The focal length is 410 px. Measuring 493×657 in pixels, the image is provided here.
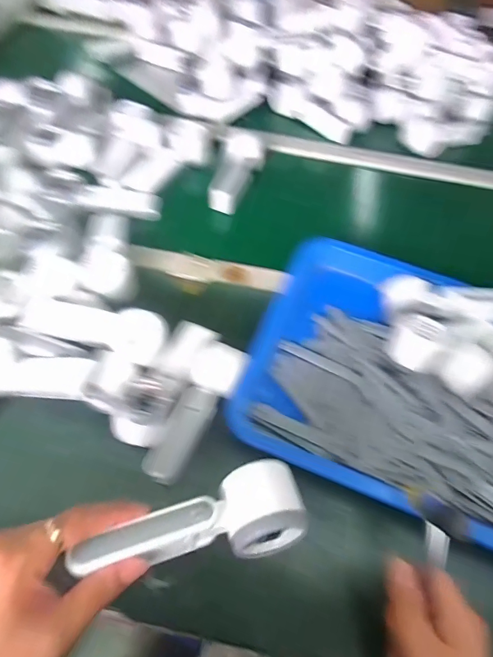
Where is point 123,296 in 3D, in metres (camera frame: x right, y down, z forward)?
(-0.171, -0.044, 0.576)

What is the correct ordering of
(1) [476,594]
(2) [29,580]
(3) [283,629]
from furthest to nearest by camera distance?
(1) [476,594] → (3) [283,629] → (2) [29,580]

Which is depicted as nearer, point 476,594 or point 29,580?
point 29,580

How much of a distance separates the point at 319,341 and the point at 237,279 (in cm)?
14.8

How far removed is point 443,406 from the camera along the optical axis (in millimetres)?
492

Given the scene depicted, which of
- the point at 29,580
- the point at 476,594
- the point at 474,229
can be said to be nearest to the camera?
the point at 29,580

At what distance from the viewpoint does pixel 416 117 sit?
85.0 centimetres

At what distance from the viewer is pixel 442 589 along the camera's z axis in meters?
0.340

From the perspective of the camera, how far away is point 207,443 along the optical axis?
18.25 inches

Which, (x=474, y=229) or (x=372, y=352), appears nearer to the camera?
(x=372, y=352)

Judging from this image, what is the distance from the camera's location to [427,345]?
492mm

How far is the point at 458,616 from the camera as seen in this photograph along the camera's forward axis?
33.2 centimetres

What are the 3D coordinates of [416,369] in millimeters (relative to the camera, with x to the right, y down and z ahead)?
(206, 49, 502)

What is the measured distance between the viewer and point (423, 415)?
1.580ft

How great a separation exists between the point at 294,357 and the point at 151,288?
0.228 meters

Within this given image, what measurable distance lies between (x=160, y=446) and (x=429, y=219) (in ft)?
5.344

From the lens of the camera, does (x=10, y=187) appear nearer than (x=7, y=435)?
No

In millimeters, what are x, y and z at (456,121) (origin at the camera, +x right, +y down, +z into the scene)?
(431, -425, 847)

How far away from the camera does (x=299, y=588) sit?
0.422 m

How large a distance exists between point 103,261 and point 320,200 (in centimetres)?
73.6

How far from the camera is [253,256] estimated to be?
103.9cm

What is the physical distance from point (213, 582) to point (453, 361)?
361mm

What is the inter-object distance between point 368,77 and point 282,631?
932 mm
